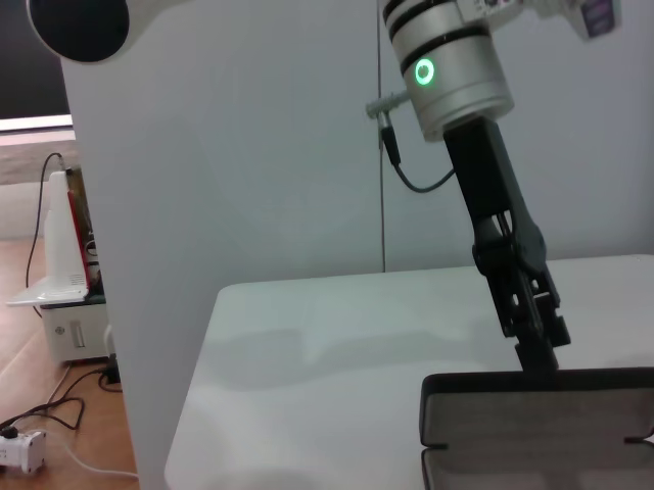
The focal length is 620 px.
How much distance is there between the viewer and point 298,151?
815 mm

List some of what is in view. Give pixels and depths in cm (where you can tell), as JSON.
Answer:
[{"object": "floor", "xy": [41, 419], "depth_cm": 211.9}, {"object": "white wall", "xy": [257, 153], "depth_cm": 81.1}, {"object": "case", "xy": [542, 430]}]

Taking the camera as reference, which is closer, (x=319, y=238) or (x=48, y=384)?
(x=319, y=238)

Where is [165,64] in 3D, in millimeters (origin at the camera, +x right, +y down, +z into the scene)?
(-208, -225, 768)

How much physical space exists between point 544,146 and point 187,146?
1.574ft

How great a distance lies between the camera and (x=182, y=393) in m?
0.908

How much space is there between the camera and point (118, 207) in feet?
2.672

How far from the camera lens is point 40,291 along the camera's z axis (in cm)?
251.6

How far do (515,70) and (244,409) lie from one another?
56.7 cm

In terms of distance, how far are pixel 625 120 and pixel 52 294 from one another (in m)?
2.250

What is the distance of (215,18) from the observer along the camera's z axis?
2.498 feet

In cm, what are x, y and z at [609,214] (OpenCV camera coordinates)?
(39.7, -4.7, 89.9)

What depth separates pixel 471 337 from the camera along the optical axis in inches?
25.65

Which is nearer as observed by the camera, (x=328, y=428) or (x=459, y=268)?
(x=328, y=428)

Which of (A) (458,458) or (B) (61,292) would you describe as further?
(B) (61,292)

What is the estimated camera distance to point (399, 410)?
52.0cm

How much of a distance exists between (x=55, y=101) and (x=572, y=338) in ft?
12.816

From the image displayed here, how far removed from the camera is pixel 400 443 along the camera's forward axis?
475 mm
